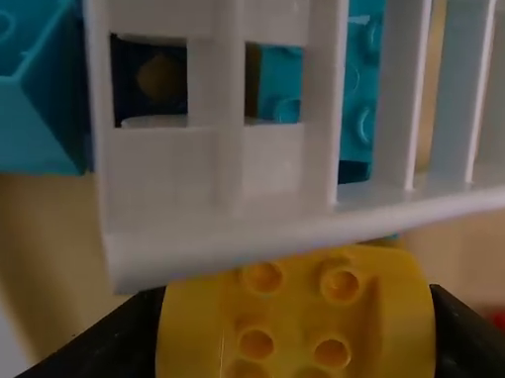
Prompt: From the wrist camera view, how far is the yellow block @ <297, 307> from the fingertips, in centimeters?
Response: 2.0

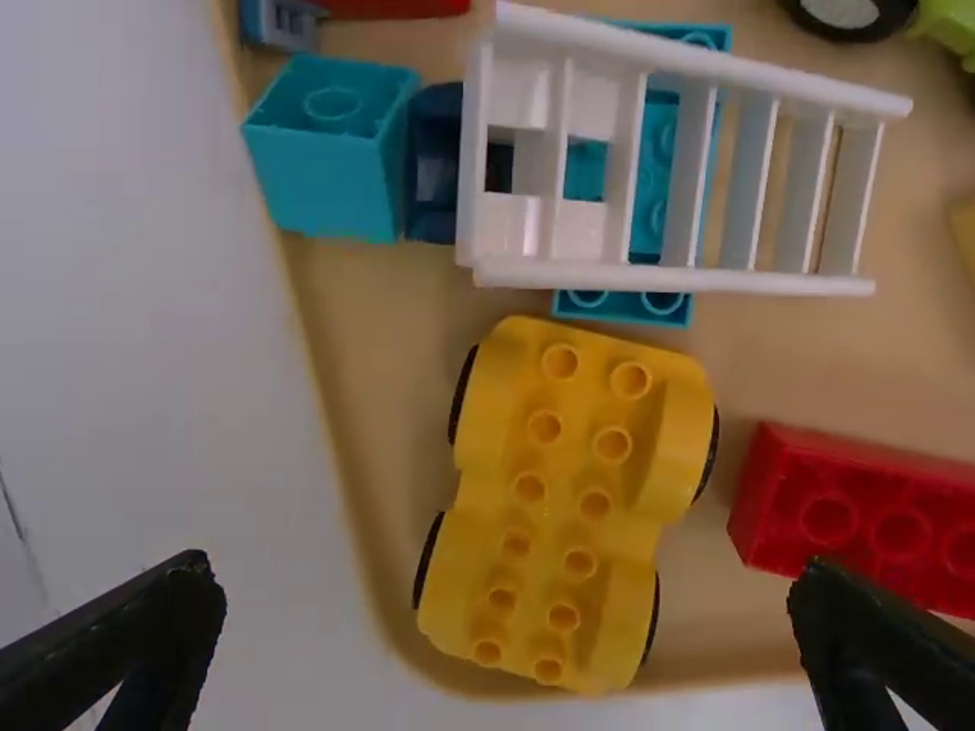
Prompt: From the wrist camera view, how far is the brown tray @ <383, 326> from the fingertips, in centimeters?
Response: 9.5

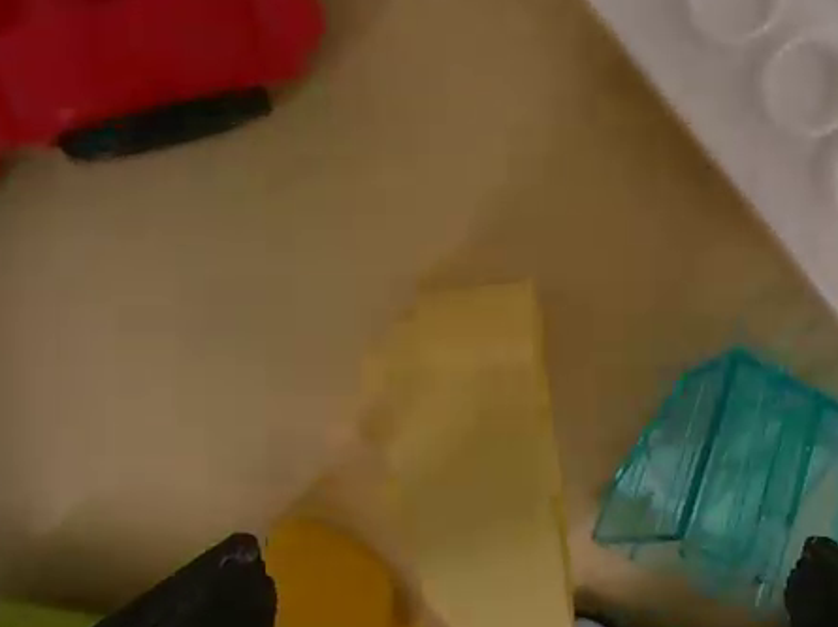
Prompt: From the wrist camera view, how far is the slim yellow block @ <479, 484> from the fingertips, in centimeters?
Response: 1.4

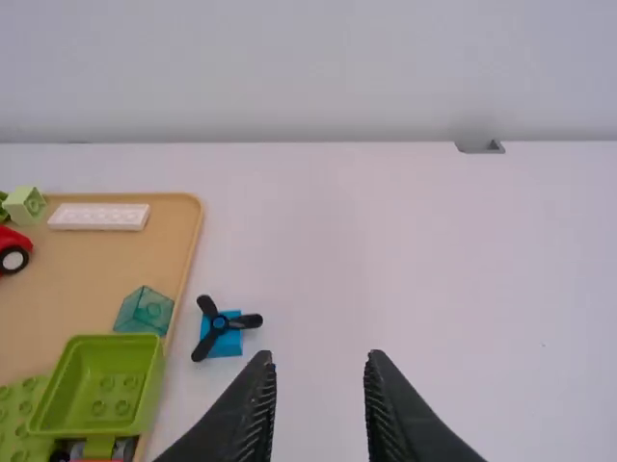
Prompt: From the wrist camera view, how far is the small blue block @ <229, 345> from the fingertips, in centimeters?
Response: 21.3

